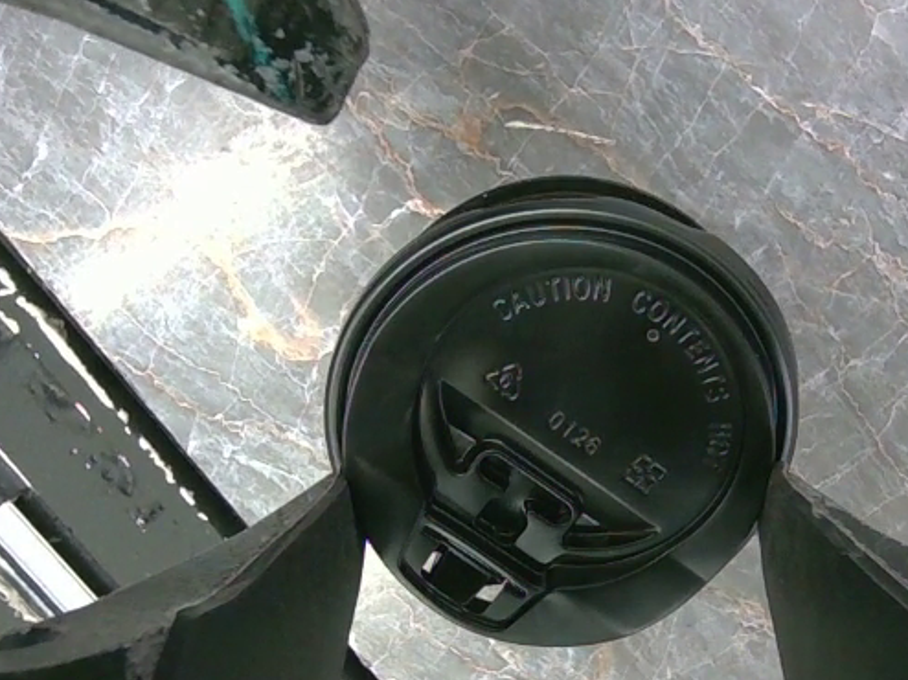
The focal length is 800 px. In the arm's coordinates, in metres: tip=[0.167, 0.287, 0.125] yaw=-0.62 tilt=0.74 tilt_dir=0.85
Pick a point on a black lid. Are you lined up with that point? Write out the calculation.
Black lid: at (561, 392)
Going straight down, the gripper lands at: (563, 488)
Gap right in the image ~ 0.000 m
Gap up in the image ~ 0.019 m
Image right, in the arm's axes = (cos(yaw), sin(yaw)) = (cos(-0.62), sin(-0.62)) = (0.814, -0.581)
Image up, in the arm's axes = (-sin(yaw), cos(yaw)) = (0.581, 0.814)
Move = gap right * image right + gap up * image up = 0.000 * (0.814, -0.581) + 0.019 * (0.581, 0.814) = (0.011, 0.015) m
New position = tip + move = (0.167, 0.287) + (0.011, 0.015) = (0.178, 0.302) m
Length of the move = sqrt(0.011**2 + 0.015**2) = 0.019 m
Lined up (within 0.02 m)? 0.019 < 0.02, so yes
